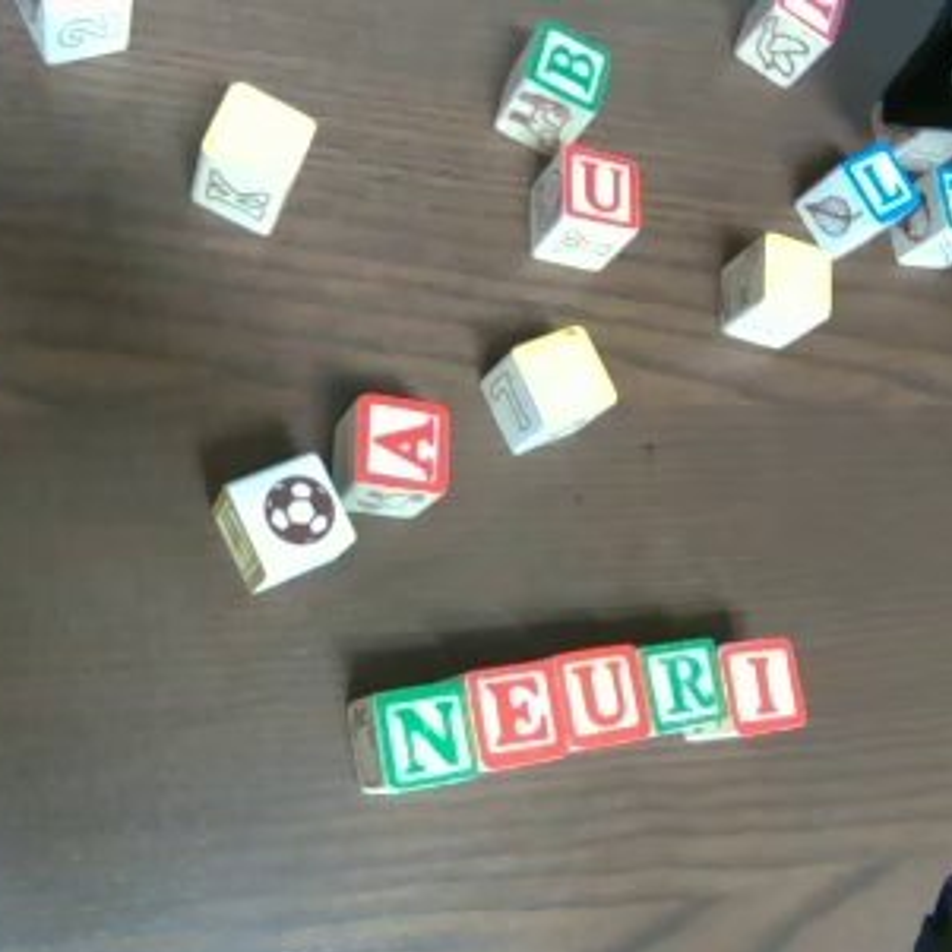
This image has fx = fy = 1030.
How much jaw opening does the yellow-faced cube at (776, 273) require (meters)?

0.040 meters, roughly.

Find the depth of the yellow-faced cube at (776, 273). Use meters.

Roughly 0.385 meters.

